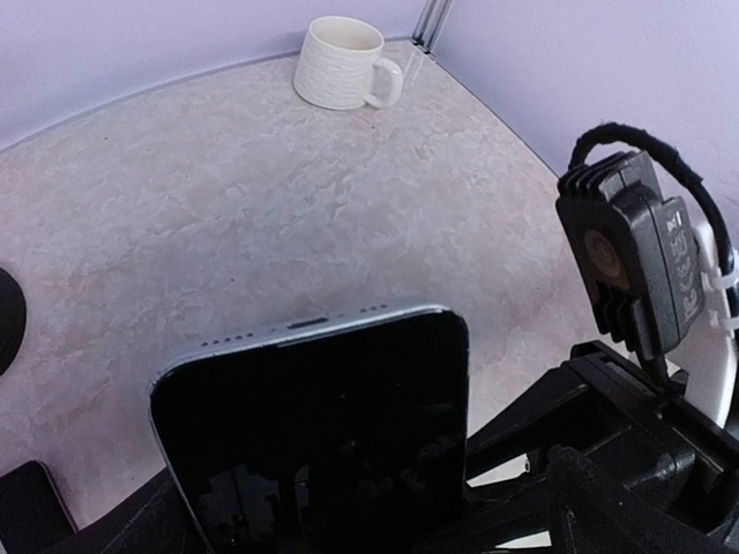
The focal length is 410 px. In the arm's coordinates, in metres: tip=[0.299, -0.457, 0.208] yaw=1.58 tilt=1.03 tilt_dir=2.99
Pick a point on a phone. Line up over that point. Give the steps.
Phone: pixel (312, 435)
Going straight down, the gripper lands at: (375, 479)
Offset right in the picture ≈ -0.018 m
Offset up in the picture ≈ 0.008 m
Picture right, in the arm's axes = (cos(yaw), sin(yaw)) = (cos(1.58), sin(1.58)) = (-0.009, 1.000)
Picture up, in the arm's axes = (-sin(yaw), cos(yaw)) = (-1.000, -0.009)
Move = offset right * picture right + offset up * picture up = -0.018 * (-0.009, 1.000) + 0.008 * (-1.000, -0.009) = (-0.008, -0.018) m
Target = tip + move = (0.299, -0.457) + (-0.008, -0.018) = (0.291, -0.475) m
Distance to move = sqrt((-0.008)^2 + (-0.018)^2) = 0.01970 m
Lined up already (within 0.02 m)? 0.01970 < 0.02, so yes
